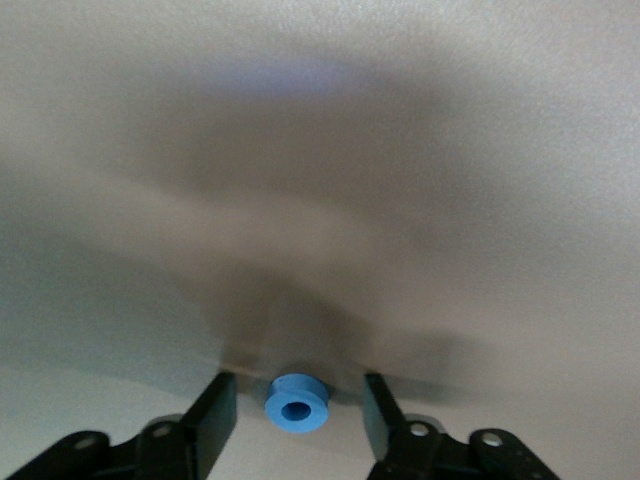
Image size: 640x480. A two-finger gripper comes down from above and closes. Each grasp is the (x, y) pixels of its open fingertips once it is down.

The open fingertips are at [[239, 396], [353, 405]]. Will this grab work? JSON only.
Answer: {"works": true}

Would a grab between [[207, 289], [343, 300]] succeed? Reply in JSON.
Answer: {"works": false, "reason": "misses"}

